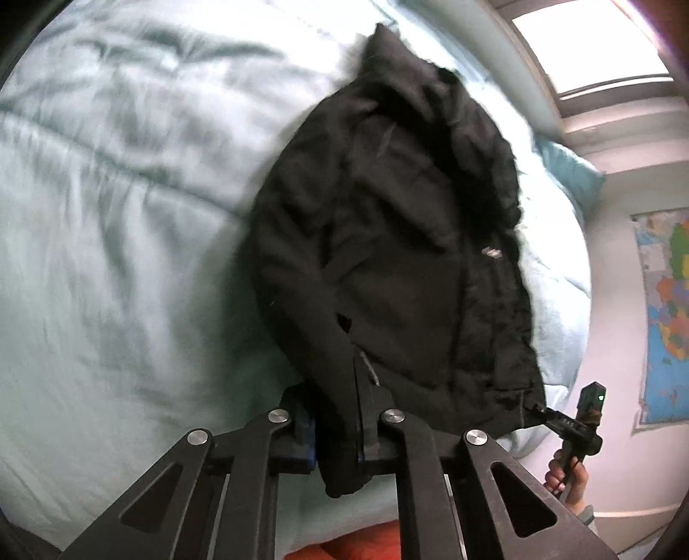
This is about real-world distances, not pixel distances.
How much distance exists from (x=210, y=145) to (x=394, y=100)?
8.23 inches

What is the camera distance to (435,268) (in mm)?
233

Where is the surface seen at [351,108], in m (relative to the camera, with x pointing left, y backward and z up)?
(-0.010, -0.189, 0.156)

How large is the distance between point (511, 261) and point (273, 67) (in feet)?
1.518

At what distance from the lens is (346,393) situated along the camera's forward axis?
0.086m

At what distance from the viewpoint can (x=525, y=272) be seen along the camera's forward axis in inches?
20.21

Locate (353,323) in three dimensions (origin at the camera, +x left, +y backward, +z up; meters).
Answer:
(-0.008, -0.166, -0.020)

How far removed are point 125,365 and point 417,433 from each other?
0.436 feet

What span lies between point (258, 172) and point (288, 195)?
0.121 feet

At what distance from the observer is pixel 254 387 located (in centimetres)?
14.0

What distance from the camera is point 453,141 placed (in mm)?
260

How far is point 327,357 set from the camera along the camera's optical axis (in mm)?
95

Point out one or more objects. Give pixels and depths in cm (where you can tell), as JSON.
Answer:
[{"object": "pale mint comforter", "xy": [108, 216]}, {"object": "coloured wall map", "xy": [668, 310]}, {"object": "black jacket", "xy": [388, 241], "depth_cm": 19.8}, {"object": "bright window", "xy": [590, 48]}]

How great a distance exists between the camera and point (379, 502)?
0.510 feet

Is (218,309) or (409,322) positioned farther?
(409,322)

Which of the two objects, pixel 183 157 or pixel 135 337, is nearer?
pixel 135 337

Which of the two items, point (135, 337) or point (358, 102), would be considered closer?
point (135, 337)

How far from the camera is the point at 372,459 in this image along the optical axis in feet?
0.208
